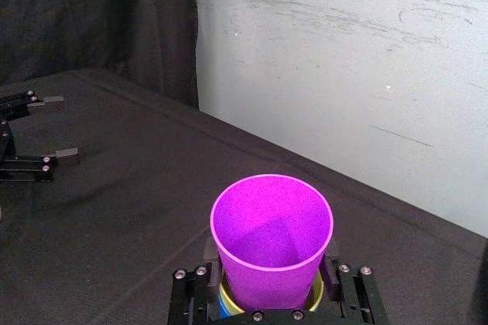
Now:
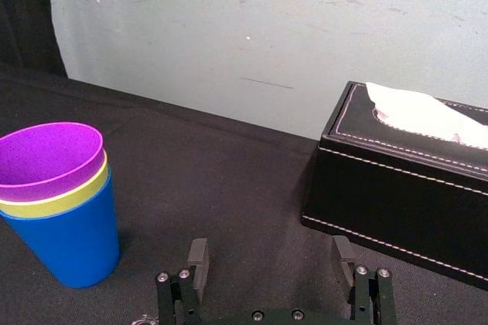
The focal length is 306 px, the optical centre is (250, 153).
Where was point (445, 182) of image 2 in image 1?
out of view
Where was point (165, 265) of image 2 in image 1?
out of view
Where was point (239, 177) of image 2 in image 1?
[398, 275]
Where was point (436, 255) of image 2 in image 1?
out of view
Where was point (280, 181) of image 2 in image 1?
[448, 291]
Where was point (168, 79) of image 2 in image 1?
[289, 114]
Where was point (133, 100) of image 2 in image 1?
[273, 151]
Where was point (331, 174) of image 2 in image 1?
out of view
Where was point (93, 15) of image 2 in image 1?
[229, 46]
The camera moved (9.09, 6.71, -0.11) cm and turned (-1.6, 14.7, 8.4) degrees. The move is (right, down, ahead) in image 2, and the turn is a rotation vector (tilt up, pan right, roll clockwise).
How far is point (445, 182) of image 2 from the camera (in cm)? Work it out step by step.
Same point in image 1: out of view, so can't triangulate
Depth ~ 20.1 cm
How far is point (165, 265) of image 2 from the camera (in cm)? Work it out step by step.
Same point in image 1: out of view, so can't triangulate
Depth ~ 23.3 cm
